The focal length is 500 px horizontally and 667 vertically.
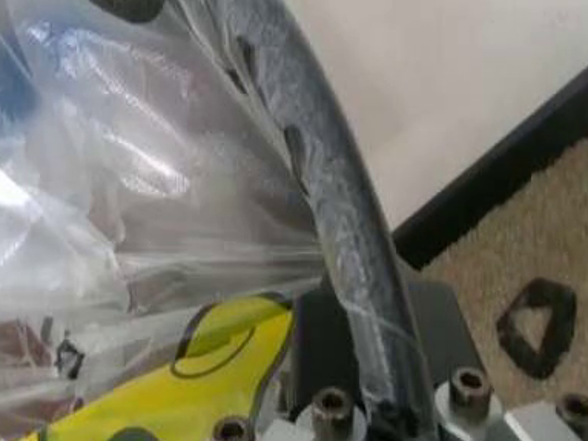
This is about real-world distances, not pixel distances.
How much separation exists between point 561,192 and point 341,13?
233 mm

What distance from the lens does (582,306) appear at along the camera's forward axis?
38.7 centimetres

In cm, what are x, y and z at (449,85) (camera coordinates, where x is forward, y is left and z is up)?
(40.7, -12.6, 8.1)

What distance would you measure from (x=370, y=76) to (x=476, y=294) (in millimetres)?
180

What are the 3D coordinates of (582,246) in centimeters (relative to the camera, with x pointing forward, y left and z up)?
(40.6, -24.0, -1.6)

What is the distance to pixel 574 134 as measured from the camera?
43.8 centimetres

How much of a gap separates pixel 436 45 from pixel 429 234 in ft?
0.462

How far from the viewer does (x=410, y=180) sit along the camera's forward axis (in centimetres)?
44.6

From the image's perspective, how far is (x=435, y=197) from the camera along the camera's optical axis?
45.7 cm

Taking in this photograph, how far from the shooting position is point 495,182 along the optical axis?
0.455 metres

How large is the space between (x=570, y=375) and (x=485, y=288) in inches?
3.76

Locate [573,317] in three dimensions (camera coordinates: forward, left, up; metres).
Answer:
(0.388, -0.223, -0.058)

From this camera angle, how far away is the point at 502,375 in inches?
15.86

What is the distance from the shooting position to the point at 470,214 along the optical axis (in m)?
0.469

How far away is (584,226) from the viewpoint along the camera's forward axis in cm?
41.2

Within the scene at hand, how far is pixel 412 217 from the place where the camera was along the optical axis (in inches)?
18.30
